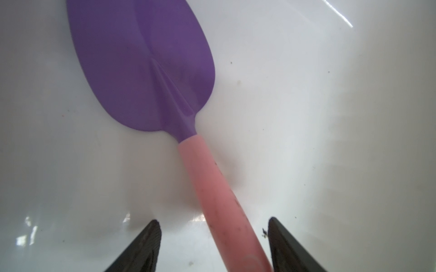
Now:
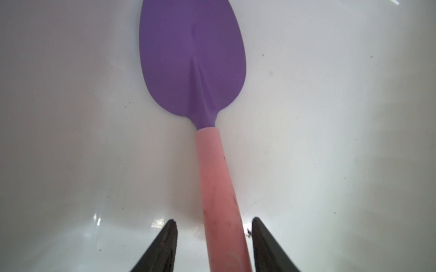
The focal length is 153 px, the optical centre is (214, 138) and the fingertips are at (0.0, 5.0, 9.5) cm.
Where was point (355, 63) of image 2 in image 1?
[315, 76]
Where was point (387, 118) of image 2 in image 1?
[340, 130]
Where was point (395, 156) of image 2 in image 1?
[346, 164]
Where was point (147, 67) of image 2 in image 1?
[95, 78]
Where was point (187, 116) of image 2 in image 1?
[162, 129]
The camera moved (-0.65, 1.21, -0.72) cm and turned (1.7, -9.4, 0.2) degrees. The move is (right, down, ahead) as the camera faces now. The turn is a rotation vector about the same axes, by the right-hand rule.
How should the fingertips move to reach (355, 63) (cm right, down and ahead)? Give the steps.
Match in image 1: (315, 76)
Lens distortion: small
Without the rotation = (315, 76) rotated by (-1.7, 9.4, -0.2) degrees = (354, 73)
Disparity in y = 73 - 63 = 10 px
Pixels from centre = 73 - 138 = -65 px
Depth = (focal length * move down - pixels from centre * move ahead) / disparity = (153 * 1.21 - (-65) * (-0.72)) / 10 = (185.13 - 46.8) / 10 = 138.33 / 10 = 13.8 cm
Right of the camera ≈ 12.8 cm
Down from the camera ≈ -6.5 cm
From the fingertips = (right, down, depth) - fingertips = (12.8, -6.5, 13.8) - (0.0, 5.0, 9.5) = (12.8, -11.5, 4.3) cm
Between the fingers? no
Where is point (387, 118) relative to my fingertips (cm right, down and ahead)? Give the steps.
Match in image 1: (340, 130)
Lens distortion: small
Without the rotation = (340, 130) rotated by (-1.7, 9.4, -0.2) degrees = (389, 133)
Disparity in y = 133 - 118 = 15 px
Pixels from centre = 133 - 138 = -5 px
Depth = (focal length * move down - pixels from centre * move ahead) / disparity = (153 * 1.21 - (-5) * (-0.72)) / 15 = (185.13 - 3.6) / 15 = 181.53 / 15 = 12.1 cm
Right of the camera = (x - centre x) * depth / focal length = (387 - 214) * 12.1 / 153 = 13.7 cm
Down from the camera = (y - centre y) * depth / focal length = (118 - 138) * 12.1 / 153 = -1.6 cm
From the fingertips = (right, down, depth) - fingertips = (13.7, -1.6, 12.1) - (0.0, 5.0, 9.5) = (13.7, -6.6, 2.6) cm
Between the fingers? no
